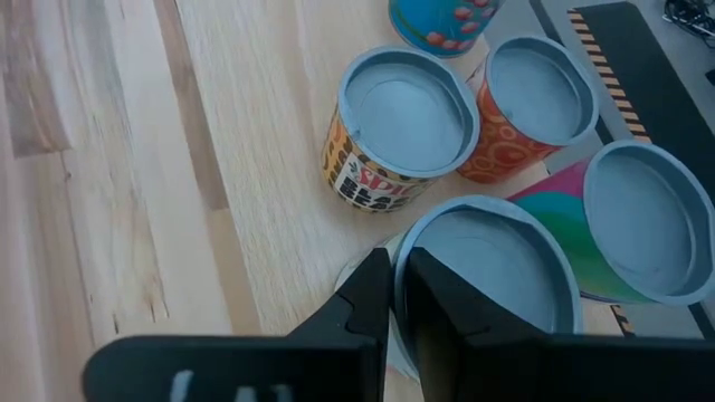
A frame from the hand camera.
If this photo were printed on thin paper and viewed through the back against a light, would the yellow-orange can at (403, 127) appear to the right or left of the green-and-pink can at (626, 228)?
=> right
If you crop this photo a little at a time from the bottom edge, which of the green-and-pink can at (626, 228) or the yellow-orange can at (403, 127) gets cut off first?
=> the green-and-pink can
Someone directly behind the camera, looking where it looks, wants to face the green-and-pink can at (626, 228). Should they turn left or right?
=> right
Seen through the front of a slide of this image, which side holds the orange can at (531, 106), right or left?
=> right
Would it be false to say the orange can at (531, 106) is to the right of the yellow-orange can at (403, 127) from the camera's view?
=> no
